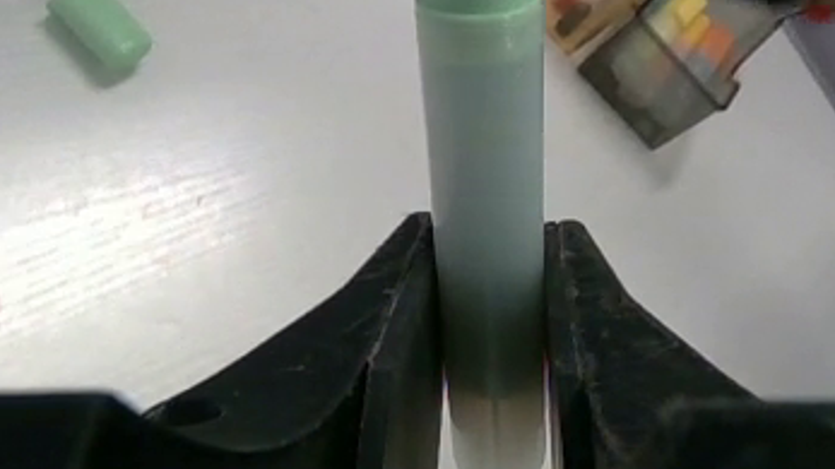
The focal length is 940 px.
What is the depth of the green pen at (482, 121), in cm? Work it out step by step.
Real span: about 1.3 cm
Endpoints: (427, 121), (542, 121)
Span in the image = 542 - 427 = 115 px
Depth = focal length * real span / span in the image = 940 * 1.3 / 115 = 10.6 cm
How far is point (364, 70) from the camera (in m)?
0.487
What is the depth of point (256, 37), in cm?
45.5
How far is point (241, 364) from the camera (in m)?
0.085
